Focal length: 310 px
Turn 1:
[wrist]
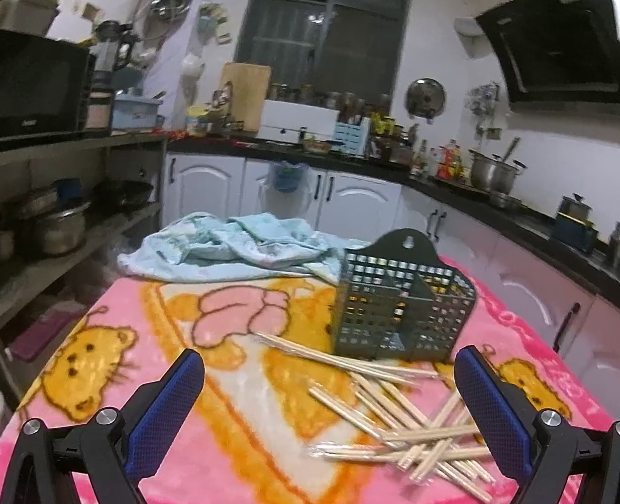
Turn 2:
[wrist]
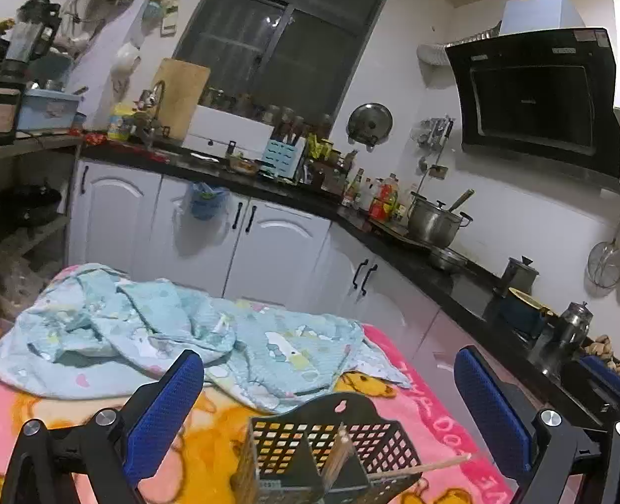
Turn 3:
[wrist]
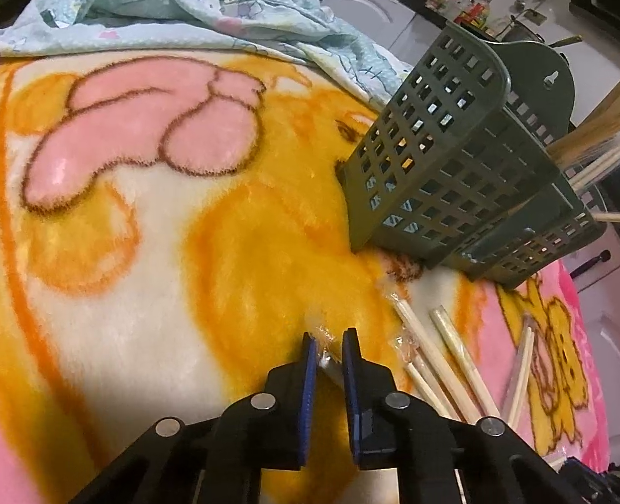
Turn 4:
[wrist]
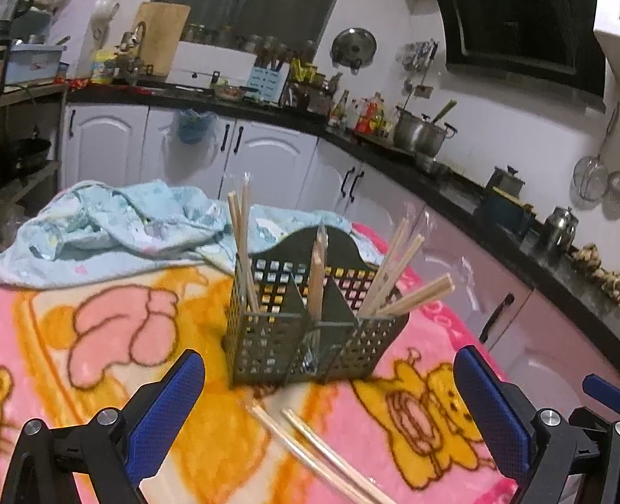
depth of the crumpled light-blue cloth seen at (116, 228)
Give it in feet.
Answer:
1.3 ft
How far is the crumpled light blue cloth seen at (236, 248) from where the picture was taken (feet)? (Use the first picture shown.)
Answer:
1.9 ft
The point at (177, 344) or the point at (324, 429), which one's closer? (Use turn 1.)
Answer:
The point at (324, 429)
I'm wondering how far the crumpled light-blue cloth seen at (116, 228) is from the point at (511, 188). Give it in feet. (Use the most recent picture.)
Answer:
3.9 ft
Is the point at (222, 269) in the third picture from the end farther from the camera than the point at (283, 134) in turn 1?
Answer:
No
